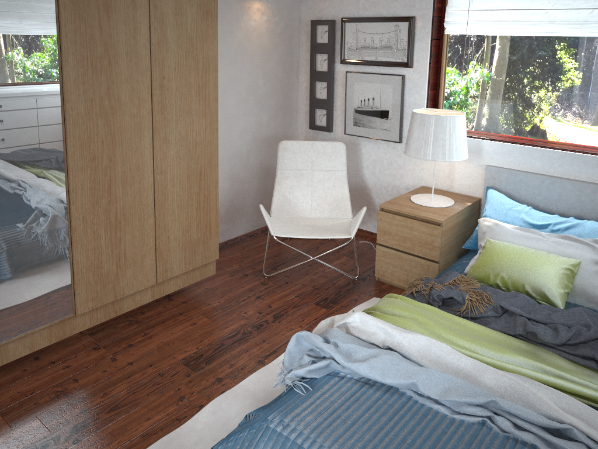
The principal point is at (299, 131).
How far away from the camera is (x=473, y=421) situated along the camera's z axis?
1658 millimetres

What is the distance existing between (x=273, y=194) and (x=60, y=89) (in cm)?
179

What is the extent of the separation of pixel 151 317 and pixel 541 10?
2.94 metres

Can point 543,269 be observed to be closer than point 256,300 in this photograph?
Yes

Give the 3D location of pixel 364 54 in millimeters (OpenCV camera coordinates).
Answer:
(495, -591, 3871)

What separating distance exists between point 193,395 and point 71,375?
1.94ft

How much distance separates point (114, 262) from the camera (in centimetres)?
251

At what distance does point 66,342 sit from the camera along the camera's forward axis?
2570 mm

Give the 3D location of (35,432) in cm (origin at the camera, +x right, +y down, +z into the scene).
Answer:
(-102, 117, 198)

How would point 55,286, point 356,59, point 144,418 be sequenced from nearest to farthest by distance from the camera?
1. point 144,418
2. point 55,286
3. point 356,59

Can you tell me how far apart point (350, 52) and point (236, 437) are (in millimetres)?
2866

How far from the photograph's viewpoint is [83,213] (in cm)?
235

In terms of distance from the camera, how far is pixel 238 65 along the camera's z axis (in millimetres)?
3787

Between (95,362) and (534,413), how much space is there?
6.23 feet

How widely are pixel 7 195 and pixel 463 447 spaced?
1.92 meters

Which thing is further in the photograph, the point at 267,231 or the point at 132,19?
the point at 267,231

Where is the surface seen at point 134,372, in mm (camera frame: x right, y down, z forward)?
(-760, 1108, 2348)

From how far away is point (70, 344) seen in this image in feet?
8.37

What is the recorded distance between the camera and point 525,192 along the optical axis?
10.6ft

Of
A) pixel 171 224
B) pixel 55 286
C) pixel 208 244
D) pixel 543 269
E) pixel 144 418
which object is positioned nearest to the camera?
pixel 144 418

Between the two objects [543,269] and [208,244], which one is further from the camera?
[208,244]

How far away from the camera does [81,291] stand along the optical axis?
7.86ft

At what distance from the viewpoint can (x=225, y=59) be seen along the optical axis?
3686 mm
